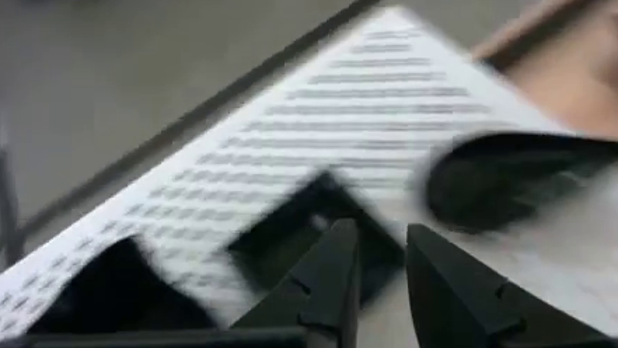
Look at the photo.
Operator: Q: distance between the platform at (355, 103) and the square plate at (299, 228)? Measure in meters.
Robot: ~0.085 m
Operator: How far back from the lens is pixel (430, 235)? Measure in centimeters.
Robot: ~9.6 cm
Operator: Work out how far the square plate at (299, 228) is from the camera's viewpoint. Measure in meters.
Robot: ~0.204 m
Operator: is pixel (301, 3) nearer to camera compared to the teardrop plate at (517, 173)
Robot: nope
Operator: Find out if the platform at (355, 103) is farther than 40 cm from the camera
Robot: nope
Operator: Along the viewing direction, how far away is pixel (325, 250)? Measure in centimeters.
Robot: ~8.8 cm
